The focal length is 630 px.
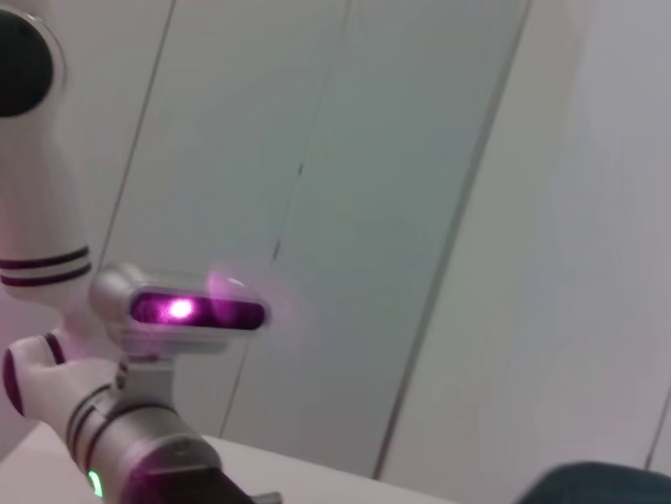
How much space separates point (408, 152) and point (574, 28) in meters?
0.441

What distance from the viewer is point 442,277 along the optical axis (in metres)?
1.455

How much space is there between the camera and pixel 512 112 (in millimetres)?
1318

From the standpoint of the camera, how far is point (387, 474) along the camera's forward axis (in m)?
1.543

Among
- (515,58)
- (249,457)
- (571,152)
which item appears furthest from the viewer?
(515,58)

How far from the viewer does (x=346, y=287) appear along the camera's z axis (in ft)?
4.916

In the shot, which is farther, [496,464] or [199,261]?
[199,261]

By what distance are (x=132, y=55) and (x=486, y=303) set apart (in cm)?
95.9

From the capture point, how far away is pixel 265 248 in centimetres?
149.8

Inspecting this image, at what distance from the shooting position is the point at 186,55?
1.447 m

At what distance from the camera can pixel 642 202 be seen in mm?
756

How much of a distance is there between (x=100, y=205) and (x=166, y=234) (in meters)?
0.168

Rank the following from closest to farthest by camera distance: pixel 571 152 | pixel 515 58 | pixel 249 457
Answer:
pixel 249 457
pixel 571 152
pixel 515 58

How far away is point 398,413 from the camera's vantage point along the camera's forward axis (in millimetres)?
1531

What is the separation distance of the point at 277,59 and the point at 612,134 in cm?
83.2

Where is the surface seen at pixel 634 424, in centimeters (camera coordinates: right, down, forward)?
(30.9, 17.9, 67.7)

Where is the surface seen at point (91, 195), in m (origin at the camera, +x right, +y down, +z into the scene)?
(-0.590, -0.139, 1.503)

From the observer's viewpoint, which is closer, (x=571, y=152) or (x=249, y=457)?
(x=249, y=457)

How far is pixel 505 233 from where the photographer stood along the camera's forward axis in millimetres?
1186

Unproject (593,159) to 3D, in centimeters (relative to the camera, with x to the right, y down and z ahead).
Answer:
(34.4, -13.1, 87.5)

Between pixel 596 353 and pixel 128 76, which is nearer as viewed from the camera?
pixel 596 353

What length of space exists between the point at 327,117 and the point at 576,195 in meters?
0.704

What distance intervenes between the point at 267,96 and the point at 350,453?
0.873 metres
